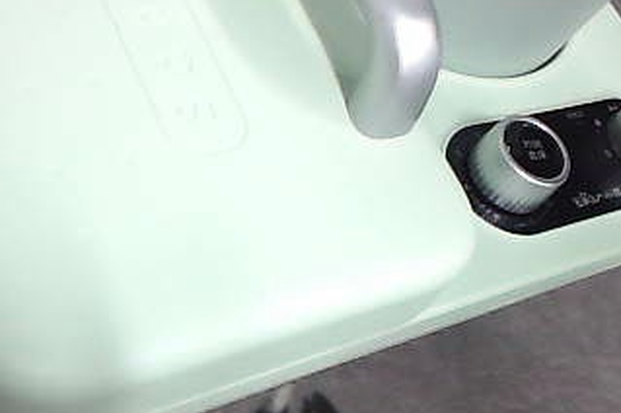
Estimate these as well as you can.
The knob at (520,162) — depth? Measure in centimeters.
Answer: About 32.3 cm.
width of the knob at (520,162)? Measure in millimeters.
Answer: Roughly 37 mm.
